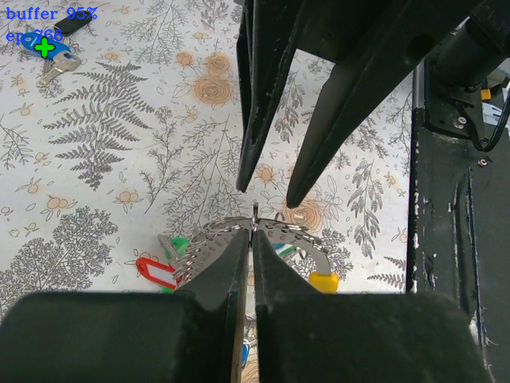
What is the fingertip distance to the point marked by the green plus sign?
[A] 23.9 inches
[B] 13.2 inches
B
